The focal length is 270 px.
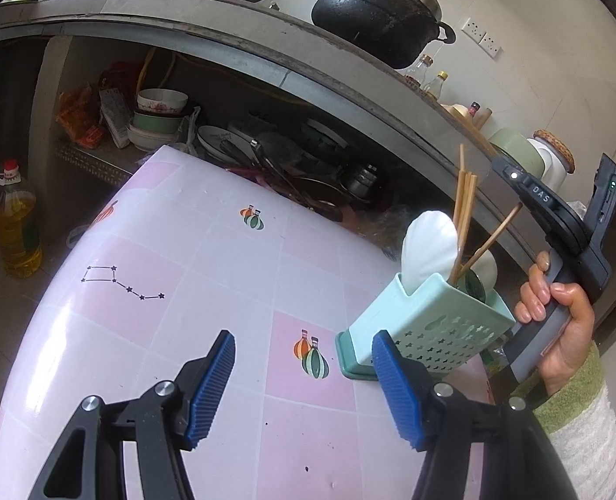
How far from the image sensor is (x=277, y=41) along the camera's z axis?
30.8 centimetres

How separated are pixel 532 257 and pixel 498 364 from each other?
50.2 centimetres

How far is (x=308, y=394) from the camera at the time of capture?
0.708 ft

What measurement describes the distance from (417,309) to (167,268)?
0.749 ft

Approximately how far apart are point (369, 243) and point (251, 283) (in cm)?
31.8

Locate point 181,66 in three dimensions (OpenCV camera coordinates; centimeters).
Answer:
(-45.8, -69.7, 75.2)

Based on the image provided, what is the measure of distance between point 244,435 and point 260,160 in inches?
17.94

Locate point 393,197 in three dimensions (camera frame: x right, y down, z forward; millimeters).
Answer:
(295, -184, 894)

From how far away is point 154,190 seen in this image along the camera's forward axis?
1.007 feet

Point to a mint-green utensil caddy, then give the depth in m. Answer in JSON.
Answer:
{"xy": [432, 327], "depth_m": 0.218}

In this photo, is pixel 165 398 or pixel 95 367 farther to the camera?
pixel 95 367

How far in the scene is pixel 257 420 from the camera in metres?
0.173

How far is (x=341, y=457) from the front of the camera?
17.7 cm

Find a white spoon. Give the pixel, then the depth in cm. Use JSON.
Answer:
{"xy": [430, 244], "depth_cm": 20.5}

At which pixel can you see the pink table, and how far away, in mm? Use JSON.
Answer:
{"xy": [213, 248], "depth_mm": 290}

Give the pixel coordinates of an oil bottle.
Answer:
[15, 222]

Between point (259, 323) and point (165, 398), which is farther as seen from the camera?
point (259, 323)

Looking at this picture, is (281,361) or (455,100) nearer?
(281,361)

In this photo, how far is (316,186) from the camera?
72.4 centimetres

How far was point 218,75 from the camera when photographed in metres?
0.757

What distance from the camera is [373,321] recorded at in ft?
0.814
